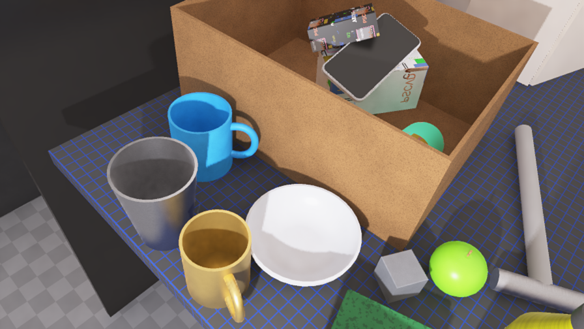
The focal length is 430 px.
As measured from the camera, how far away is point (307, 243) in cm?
52.9

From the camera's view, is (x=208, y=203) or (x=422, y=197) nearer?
(x=422, y=197)

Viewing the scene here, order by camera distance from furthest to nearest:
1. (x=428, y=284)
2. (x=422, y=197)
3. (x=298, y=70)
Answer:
(x=298, y=70)
(x=428, y=284)
(x=422, y=197)

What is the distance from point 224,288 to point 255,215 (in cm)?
11.2

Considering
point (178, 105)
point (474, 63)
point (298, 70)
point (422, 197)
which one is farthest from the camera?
point (298, 70)

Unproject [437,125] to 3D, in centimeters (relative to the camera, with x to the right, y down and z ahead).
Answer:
(24.0, -6.5, 70.5)

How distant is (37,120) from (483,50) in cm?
74.1

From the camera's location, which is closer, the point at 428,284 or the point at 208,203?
the point at 428,284

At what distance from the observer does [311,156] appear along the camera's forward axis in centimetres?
54.4

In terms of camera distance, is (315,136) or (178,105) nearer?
(315,136)

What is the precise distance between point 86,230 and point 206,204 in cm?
57.3

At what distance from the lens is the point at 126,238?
1.717 feet

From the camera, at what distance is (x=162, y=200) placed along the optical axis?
418 millimetres

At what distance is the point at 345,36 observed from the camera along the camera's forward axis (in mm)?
563

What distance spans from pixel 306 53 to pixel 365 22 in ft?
0.884

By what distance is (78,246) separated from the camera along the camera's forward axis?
998 millimetres

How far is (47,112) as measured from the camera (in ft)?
2.447

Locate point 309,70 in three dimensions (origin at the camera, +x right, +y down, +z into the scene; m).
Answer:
(0.033, -0.172, 0.775)

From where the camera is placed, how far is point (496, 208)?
1.969 ft

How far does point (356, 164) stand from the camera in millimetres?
500

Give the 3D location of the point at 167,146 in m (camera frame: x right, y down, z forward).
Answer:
(-0.140, -0.020, 0.480)

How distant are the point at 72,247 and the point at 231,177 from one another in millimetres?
603

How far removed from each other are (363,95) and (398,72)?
69mm
